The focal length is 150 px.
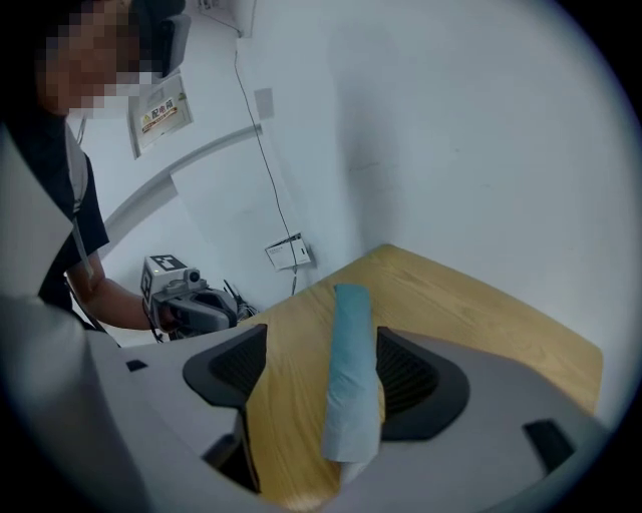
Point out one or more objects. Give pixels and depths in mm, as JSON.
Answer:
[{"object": "umbrella", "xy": [352, 377], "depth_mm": 146}, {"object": "wall plate", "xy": [287, 251], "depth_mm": 1082}]

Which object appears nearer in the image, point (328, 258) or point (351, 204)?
point (351, 204)

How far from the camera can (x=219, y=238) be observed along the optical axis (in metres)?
0.917

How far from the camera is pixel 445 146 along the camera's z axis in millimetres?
184

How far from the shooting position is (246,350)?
63mm

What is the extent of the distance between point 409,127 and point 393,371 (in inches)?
14.59

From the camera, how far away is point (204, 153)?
0.697m

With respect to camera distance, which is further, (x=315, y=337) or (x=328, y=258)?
(x=328, y=258)

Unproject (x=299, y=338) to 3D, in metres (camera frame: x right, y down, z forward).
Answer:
(-0.044, 0.167, 0.277)

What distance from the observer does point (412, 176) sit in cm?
27.9

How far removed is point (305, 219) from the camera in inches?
42.35

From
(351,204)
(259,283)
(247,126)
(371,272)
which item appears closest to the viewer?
(371,272)

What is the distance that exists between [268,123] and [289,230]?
744 millimetres

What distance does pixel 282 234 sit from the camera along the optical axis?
107.0 cm

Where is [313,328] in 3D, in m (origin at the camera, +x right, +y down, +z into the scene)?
(-0.016, 0.150, 0.287)

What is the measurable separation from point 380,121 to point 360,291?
1.218ft

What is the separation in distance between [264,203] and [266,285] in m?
0.623

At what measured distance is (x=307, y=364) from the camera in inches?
8.79
